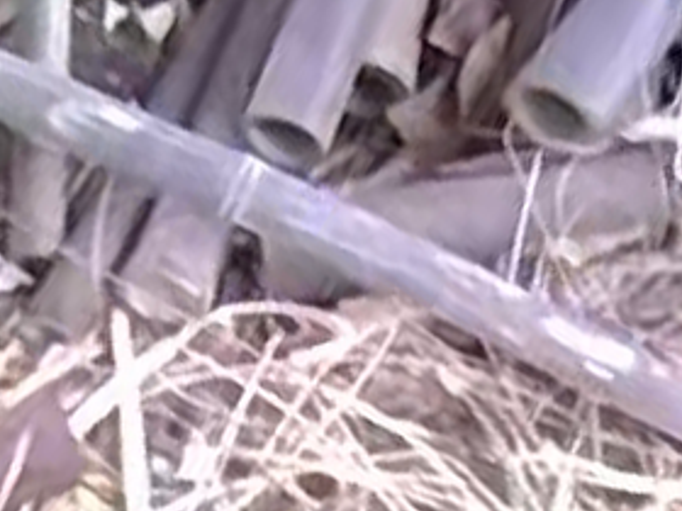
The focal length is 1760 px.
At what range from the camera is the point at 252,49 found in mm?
1431

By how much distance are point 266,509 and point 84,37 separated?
18.68 inches

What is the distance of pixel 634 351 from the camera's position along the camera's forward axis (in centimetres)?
127.8

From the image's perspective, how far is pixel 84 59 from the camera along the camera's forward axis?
142.9 cm

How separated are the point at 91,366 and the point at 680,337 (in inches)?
17.36

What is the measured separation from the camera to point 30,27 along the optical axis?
137.8cm

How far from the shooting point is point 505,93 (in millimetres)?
1431

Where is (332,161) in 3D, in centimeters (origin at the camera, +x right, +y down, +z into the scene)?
(-0.7, -7.7, 145.2)

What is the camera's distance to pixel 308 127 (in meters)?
1.326

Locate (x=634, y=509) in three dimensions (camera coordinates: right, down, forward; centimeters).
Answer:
(19.5, 16.9, 118.1)

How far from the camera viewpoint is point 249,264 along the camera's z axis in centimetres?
142.7

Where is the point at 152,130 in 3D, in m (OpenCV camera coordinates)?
(-0.133, -0.088, 1.233)

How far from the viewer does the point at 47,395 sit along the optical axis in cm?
123.8

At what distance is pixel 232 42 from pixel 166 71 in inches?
3.02

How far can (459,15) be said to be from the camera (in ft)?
5.006
